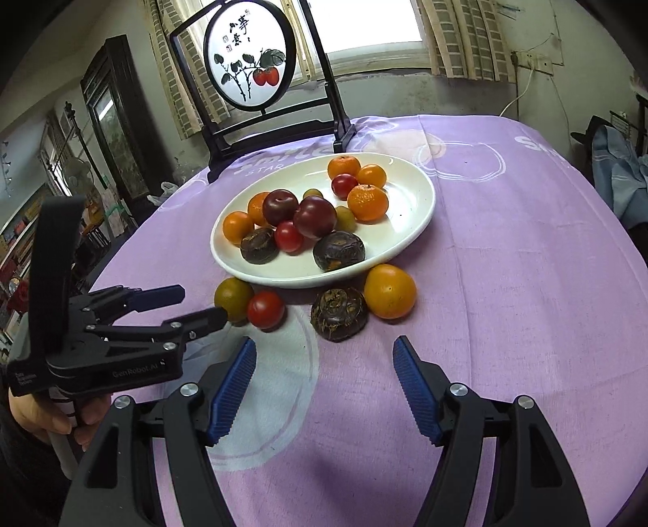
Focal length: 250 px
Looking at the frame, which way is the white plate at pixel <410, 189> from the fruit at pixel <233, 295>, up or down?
up
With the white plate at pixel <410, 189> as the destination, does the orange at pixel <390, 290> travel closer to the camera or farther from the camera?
farther
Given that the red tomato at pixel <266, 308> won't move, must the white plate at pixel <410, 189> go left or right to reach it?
left
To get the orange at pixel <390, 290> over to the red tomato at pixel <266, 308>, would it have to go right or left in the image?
left
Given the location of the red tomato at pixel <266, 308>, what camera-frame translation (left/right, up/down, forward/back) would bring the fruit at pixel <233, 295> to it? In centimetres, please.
right: 3.1 cm; down: 0.9 cm; back: 0.9 cm
